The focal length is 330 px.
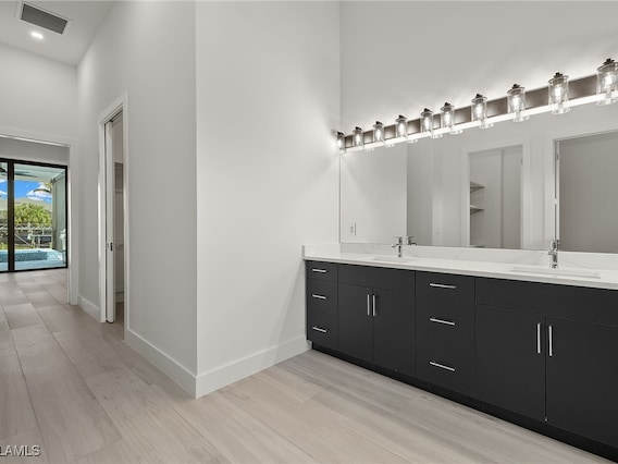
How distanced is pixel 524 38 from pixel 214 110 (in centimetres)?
213

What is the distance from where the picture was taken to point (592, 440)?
5.20 ft

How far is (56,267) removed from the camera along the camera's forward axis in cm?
810

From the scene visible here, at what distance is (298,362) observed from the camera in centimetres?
269

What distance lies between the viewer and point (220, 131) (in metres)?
2.26

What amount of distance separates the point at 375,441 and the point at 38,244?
9478 mm

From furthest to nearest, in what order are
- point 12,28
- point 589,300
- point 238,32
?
point 12,28
point 238,32
point 589,300

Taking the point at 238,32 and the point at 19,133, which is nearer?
the point at 238,32

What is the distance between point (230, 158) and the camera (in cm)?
232

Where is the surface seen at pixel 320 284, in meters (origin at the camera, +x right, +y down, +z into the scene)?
(0.10, 0.45, 2.81)

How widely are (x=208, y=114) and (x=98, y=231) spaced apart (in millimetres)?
2464

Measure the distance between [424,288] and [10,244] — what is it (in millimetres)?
9052

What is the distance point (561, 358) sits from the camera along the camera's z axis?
5.32 ft

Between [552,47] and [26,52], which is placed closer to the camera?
[552,47]

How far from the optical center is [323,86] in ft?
10.1

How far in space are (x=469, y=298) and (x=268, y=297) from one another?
144 cm

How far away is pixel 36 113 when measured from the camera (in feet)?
13.7

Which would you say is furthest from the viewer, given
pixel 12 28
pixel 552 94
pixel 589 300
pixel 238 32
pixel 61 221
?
pixel 61 221

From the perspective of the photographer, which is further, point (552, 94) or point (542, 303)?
point (552, 94)

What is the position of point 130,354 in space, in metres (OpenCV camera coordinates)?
(-1.52, 1.04, 2.81)

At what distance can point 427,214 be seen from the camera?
8.88 feet

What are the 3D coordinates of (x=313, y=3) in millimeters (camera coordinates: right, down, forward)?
(47, -2076, 2986)

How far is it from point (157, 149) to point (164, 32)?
2.81 feet
